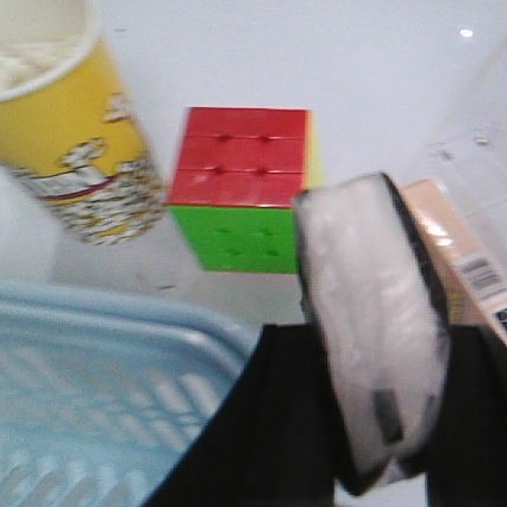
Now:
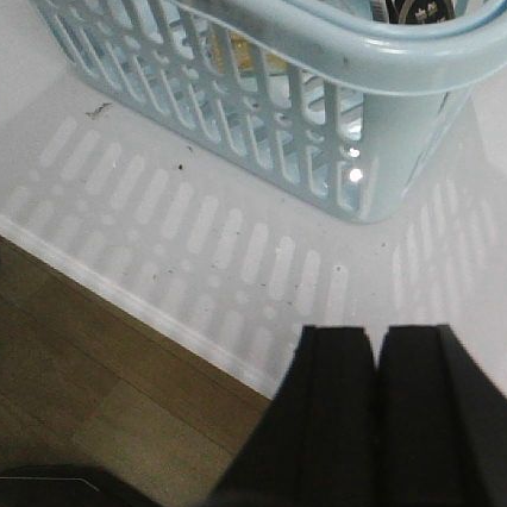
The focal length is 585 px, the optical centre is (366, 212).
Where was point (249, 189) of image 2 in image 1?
out of view
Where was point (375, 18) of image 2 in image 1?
out of view
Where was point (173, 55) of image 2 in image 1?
out of view
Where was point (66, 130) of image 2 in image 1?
out of view
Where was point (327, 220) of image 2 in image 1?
out of view
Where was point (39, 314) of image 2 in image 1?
out of view
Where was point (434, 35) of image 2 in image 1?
out of view
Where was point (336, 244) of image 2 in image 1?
out of view
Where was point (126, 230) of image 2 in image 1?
out of view
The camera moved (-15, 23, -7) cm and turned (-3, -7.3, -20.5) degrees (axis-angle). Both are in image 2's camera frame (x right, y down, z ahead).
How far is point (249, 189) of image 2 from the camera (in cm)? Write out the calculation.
Match in image 1: out of view, so can't triangulate
Estimated depth ≈ 38.6 cm
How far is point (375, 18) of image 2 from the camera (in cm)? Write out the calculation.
Match in image 1: out of view, so can't triangulate
Estimated depth ≈ 39.5 cm
